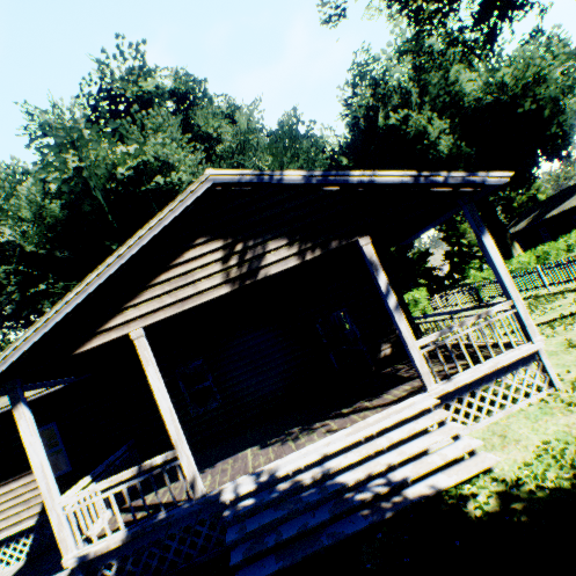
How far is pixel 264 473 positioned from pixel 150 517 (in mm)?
2285

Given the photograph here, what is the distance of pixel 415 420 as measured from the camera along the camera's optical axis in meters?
7.22

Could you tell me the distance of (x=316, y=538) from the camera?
18.6 feet

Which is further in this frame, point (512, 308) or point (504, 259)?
point (504, 259)

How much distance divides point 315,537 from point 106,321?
5.32 meters

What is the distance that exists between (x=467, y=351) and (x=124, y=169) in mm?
18171

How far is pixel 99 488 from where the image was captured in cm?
657

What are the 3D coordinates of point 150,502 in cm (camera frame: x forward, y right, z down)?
(797, -312, 482)

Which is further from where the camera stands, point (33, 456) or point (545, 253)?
point (545, 253)

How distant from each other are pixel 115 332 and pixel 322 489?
4801mm

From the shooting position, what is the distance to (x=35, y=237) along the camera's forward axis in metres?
18.1

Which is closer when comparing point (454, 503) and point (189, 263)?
point (454, 503)

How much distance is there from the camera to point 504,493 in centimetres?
532

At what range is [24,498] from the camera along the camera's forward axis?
10.6 metres

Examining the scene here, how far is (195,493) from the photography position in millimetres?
6720

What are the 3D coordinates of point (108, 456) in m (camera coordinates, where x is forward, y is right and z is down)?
(11.09, -5.65, 5.27)

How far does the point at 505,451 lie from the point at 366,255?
427 centimetres

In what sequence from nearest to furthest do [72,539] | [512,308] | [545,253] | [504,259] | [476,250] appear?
[72,539]
[512,308]
[545,253]
[504,259]
[476,250]

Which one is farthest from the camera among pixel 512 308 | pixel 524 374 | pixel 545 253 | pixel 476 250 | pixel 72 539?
pixel 476 250

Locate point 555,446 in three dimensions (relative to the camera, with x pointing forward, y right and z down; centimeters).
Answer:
(602, 418, 250)

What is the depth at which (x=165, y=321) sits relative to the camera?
757cm

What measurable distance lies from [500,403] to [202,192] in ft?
25.7

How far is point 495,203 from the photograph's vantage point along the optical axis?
47.9 metres
